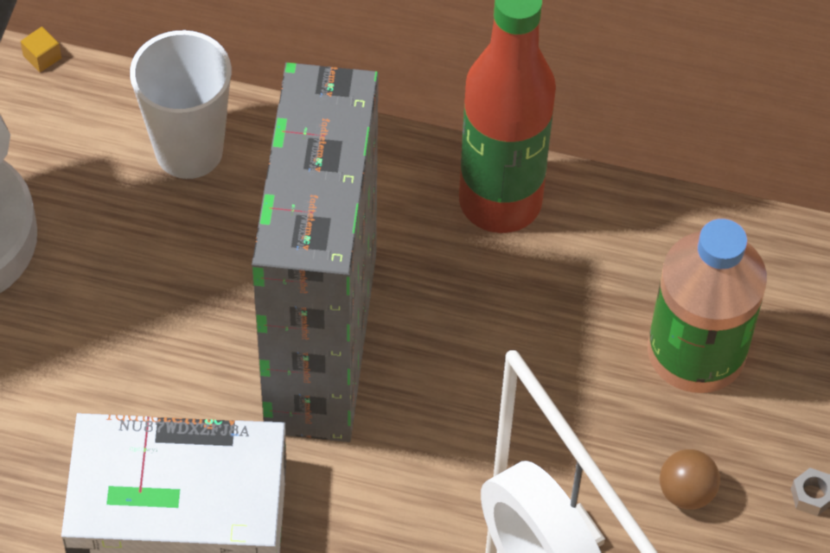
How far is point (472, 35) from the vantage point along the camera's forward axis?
2.056m

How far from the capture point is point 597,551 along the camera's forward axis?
4.476 ft

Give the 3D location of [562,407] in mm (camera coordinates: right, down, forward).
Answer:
(100, 89, 1674)

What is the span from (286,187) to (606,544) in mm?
331

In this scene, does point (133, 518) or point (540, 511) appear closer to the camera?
point (540, 511)

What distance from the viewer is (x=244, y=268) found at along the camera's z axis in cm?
172.6

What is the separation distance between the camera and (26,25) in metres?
2.211

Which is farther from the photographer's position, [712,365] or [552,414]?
[712,365]

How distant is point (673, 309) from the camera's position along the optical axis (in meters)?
1.612

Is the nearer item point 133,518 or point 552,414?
point 552,414

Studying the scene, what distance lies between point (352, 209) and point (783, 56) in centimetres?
60.1

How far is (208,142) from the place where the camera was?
1.726 metres

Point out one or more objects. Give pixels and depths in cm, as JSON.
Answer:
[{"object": "cup", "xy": [183, 85], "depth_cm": 175.1}, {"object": "cube", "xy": [41, 49], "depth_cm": 179.5}]

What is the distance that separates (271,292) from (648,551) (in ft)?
1.073

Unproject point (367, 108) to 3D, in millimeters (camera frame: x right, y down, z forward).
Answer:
(-30, -104, 1531)

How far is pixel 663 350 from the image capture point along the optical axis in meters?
1.660

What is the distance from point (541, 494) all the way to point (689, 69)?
726mm

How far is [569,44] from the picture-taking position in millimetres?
2032
